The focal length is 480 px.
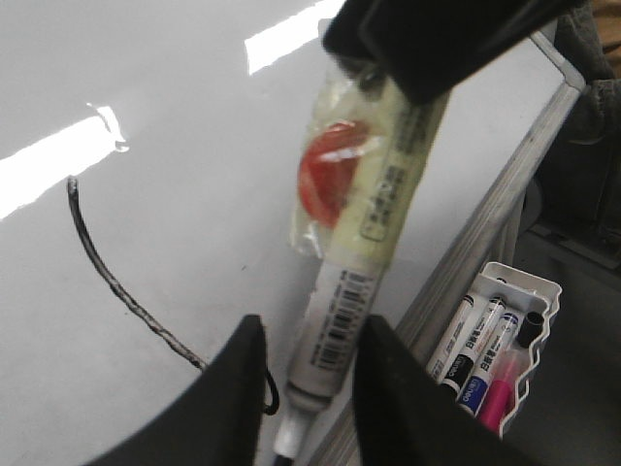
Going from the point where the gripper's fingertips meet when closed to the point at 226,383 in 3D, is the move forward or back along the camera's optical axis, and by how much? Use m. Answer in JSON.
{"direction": "back", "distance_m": 0.035}

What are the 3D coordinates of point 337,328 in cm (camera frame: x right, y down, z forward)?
(0.6, 2.6, 11.0)

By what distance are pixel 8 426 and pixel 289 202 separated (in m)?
0.132

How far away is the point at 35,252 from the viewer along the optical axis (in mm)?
165

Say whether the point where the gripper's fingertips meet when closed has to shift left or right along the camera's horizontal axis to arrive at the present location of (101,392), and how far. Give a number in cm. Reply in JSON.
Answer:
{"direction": "left", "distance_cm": 6.8}

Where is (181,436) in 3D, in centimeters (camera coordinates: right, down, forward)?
(-1.8, 3.0, 6.6)

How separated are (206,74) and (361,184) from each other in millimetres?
148

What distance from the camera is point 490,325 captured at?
438 millimetres

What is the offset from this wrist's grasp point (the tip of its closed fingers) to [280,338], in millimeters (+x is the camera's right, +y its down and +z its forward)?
(-12, 17, 77)

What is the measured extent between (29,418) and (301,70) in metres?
0.201

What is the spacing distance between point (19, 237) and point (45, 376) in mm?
47

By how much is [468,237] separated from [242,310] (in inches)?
5.84

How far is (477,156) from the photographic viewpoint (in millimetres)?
314

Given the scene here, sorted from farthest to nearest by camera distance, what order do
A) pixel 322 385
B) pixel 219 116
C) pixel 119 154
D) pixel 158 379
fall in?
1. pixel 219 116
2. pixel 119 154
3. pixel 158 379
4. pixel 322 385

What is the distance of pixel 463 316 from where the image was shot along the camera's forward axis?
44.6cm

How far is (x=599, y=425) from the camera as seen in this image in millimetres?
1061

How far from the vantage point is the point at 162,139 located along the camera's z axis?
205 millimetres

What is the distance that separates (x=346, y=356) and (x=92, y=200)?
12.0 cm

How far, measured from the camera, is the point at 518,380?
0.392 metres

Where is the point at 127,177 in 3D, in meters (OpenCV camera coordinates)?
(-0.073, -0.015, 0.191)

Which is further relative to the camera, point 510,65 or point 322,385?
point 510,65

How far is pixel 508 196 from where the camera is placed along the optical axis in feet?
1.019

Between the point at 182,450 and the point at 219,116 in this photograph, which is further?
the point at 219,116

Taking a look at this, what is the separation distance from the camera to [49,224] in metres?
0.171

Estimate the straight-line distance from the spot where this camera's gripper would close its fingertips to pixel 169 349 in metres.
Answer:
0.077

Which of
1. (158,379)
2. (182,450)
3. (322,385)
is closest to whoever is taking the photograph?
(182,450)
